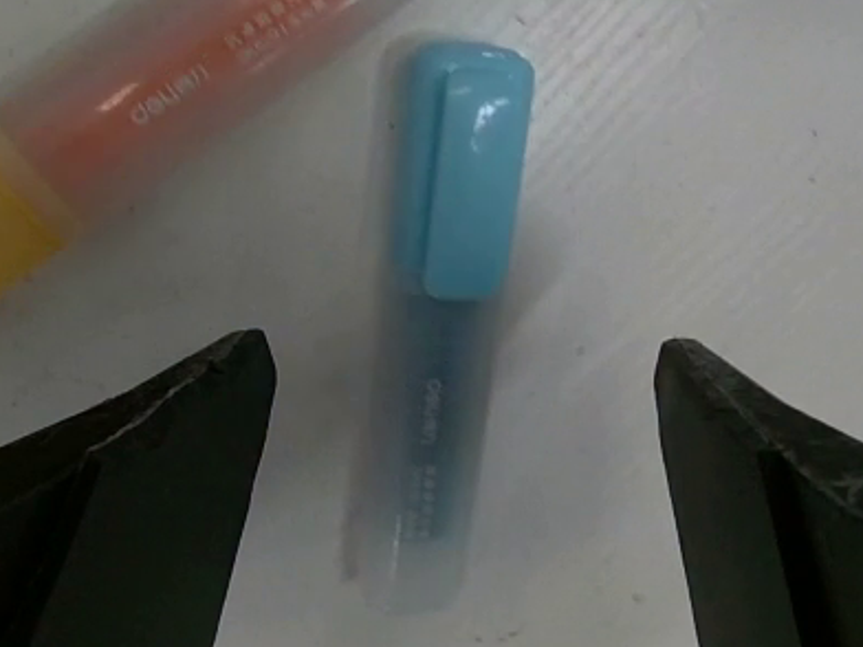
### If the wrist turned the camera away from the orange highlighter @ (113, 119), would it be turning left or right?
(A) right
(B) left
A

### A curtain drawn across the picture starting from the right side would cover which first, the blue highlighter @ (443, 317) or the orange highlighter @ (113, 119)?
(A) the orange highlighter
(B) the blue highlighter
B

